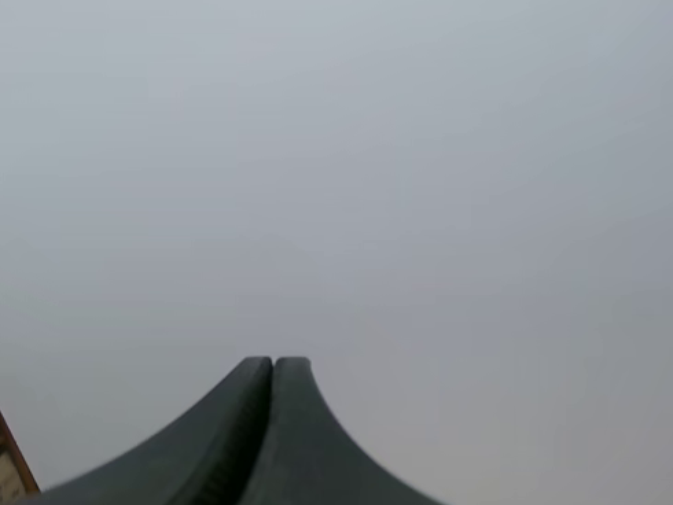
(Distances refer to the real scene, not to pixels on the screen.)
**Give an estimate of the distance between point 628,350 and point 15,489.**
256.6 cm.

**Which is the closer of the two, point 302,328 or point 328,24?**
Point 328,24.

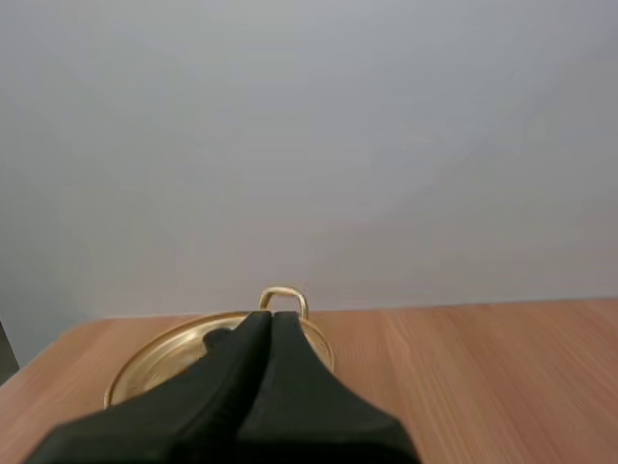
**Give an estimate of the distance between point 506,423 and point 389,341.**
14.3 cm.

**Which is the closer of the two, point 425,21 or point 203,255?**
Point 425,21.

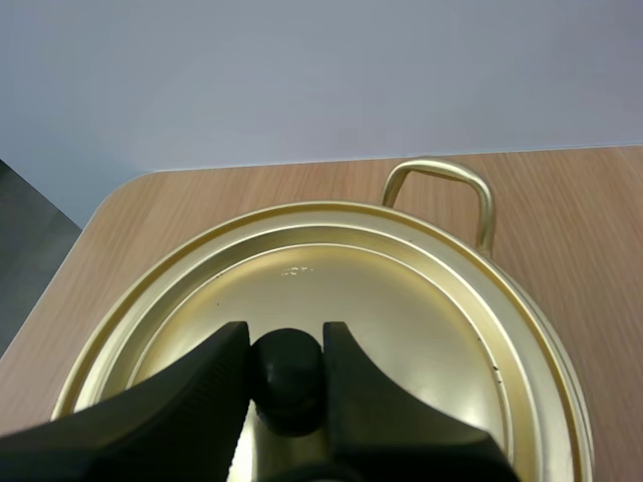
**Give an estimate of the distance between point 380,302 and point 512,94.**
19.3 cm.

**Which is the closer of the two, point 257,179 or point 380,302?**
Point 380,302.

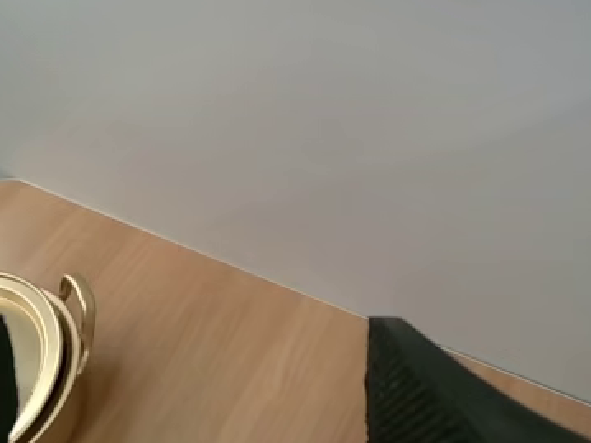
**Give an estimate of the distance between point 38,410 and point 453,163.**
33.4 cm.

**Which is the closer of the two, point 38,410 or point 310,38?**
Point 310,38.

